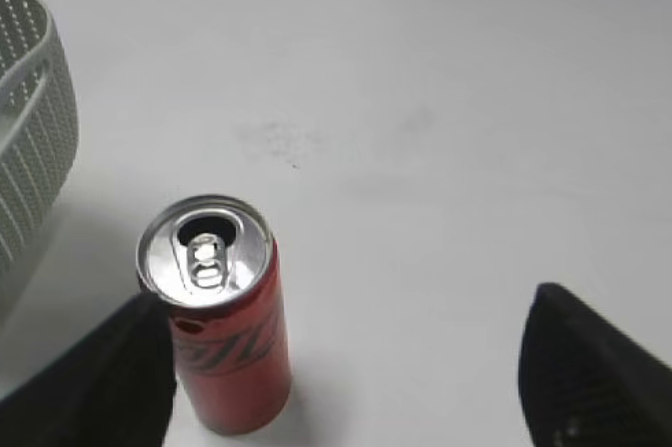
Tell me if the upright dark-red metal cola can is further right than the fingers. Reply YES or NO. NO
